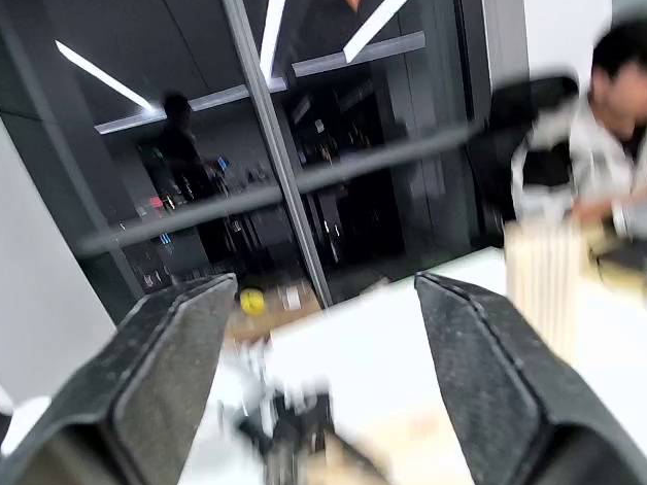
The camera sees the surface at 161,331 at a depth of 0.06 metres.
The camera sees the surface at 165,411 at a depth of 0.06 metres.
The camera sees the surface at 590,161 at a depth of 0.84 metres.
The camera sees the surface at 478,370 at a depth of 0.06 metres.
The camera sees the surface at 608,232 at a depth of 0.65 metres.
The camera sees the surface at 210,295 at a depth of 0.08 metres.
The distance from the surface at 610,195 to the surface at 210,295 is 1.10 metres.
